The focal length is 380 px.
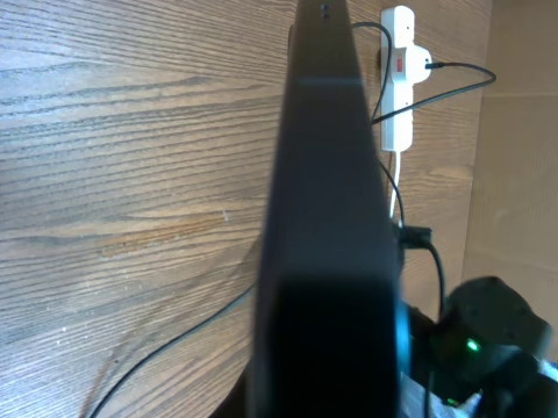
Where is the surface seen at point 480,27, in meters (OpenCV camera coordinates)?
(0.434, -0.392, 0.784)

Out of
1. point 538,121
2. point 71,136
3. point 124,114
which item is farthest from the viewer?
point 538,121

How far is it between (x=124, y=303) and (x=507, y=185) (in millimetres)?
840

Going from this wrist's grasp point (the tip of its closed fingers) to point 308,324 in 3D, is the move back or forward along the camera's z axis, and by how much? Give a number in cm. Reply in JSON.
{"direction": "back", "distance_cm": 5.0}

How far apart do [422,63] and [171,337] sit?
1.564 feet

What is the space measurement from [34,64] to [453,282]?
3.038ft

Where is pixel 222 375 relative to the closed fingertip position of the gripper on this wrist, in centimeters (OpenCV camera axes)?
(-6.8, 15.5, 33.6)

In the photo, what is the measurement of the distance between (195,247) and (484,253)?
2.562 ft

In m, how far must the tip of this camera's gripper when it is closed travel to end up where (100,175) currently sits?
0.26

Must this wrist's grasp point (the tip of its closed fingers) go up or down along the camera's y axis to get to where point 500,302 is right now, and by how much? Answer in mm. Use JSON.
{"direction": "down", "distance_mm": 36}

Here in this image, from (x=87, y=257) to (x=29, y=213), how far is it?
0.05m

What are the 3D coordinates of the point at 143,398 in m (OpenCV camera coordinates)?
(-0.129, 0.182, 0.366)

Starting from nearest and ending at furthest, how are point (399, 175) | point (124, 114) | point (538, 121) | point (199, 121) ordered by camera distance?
point (124, 114) → point (199, 121) → point (399, 175) → point (538, 121)

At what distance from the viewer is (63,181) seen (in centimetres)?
29.0

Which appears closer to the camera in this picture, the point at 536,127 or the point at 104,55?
the point at 104,55

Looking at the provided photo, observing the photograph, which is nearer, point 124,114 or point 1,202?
point 1,202

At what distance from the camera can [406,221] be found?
2.231 feet

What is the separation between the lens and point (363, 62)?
1.695 ft

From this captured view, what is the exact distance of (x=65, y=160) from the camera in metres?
0.29

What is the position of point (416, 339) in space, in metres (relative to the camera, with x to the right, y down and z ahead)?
(0.121, 0.114, 0.323)

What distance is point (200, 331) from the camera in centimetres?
40.0

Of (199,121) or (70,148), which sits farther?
(199,121)

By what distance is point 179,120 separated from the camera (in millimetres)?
345

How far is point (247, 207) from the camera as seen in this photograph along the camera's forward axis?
0.42m

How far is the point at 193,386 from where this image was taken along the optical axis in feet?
1.33

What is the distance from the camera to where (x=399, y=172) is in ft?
2.03

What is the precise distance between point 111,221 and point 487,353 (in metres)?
0.31
